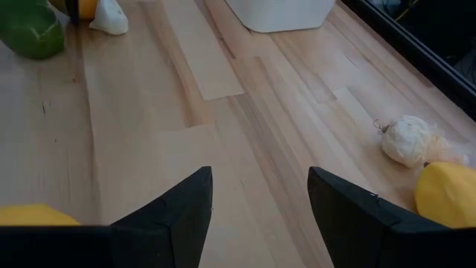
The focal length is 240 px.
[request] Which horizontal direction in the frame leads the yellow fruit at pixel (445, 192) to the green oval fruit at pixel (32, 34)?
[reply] left
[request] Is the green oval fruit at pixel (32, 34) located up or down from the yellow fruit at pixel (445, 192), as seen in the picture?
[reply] up
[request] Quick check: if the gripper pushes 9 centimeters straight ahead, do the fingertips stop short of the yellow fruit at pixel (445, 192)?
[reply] no
